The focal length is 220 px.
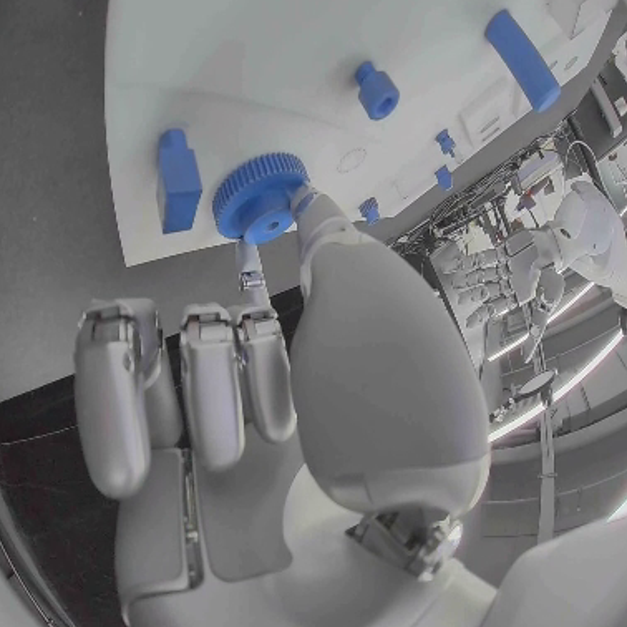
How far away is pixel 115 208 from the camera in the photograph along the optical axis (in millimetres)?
76

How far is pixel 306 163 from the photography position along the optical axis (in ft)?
0.408

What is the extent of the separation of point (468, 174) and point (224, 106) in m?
0.514

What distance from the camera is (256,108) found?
2.89 inches

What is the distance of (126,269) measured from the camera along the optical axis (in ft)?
0.429

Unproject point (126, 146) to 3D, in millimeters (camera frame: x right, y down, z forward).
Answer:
(-70, -47, 56)

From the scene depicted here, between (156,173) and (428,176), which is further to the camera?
(428,176)

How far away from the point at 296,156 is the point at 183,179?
7.4cm

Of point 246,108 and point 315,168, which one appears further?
point 315,168

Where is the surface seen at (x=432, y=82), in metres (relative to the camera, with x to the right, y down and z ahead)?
(0.065, -0.097, 0.083)

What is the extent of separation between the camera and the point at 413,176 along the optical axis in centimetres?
23.1

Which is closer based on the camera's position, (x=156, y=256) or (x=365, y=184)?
(x=156, y=256)

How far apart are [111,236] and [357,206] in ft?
0.746

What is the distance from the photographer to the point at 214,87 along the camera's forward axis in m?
0.046

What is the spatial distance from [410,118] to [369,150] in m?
0.035

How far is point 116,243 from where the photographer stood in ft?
0.336

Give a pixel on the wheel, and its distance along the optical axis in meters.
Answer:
(261, 193), 0.116 meters

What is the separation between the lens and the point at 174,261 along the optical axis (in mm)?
162
